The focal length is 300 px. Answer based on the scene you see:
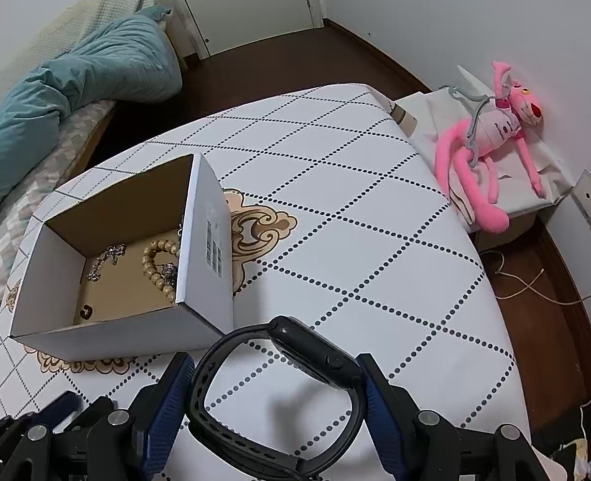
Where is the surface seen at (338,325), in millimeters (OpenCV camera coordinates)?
(28, 53, 182)

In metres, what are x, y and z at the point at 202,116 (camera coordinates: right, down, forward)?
(-0.414, -0.587, 1.256)

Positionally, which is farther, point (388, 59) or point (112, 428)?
point (388, 59)

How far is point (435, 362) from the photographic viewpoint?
0.513 feet

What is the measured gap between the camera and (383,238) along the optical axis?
0.212 metres

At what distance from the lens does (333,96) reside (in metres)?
0.336

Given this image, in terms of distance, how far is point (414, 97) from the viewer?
0.674 metres

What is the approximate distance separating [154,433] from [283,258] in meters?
0.164

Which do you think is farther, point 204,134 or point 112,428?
point 204,134

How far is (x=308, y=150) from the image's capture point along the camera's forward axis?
28.2 cm

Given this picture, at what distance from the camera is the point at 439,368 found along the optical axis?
0.504 ft

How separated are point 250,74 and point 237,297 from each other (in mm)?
1565

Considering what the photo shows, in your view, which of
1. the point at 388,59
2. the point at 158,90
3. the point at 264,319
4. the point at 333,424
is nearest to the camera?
the point at 333,424

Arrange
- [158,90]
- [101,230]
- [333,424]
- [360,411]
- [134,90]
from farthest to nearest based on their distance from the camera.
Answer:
[158,90], [134,90], [101,230], [333,424], [360,411]

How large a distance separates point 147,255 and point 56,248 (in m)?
0.102

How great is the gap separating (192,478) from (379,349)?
146 millimetres

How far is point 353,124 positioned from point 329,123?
2.6 cm

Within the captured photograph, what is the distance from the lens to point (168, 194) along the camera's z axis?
0.727 ft

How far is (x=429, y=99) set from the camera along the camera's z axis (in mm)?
663

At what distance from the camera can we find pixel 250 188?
0.265 metres

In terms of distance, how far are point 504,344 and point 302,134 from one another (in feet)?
0.858

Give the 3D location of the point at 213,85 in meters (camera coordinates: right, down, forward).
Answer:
(-0.428, -0.875, 1.457)

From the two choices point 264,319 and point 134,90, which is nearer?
point 264,319
